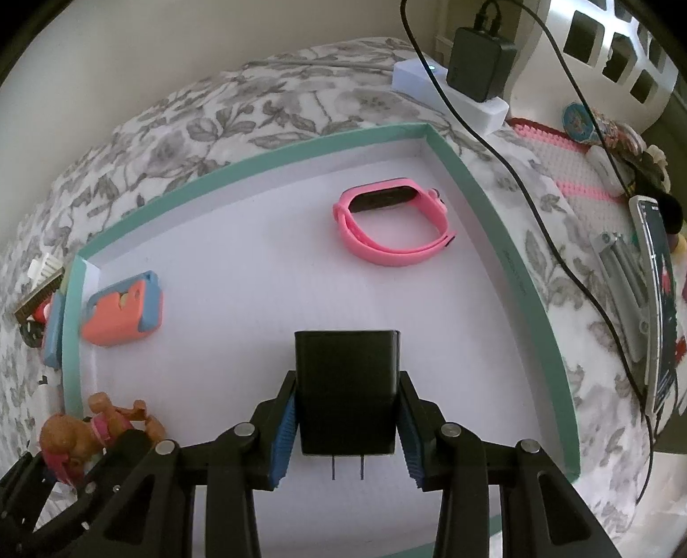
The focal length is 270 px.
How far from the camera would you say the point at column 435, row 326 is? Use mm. roughly 135 millimetres
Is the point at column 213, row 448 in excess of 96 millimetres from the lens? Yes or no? no
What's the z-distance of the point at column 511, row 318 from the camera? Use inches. roughly 5.1 inches
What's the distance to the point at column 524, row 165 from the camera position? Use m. roughly 0.186 metres
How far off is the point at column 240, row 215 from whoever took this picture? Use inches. roughly 6.7 inches
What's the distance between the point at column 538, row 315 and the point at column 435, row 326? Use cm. roughly 5.6 centimetres
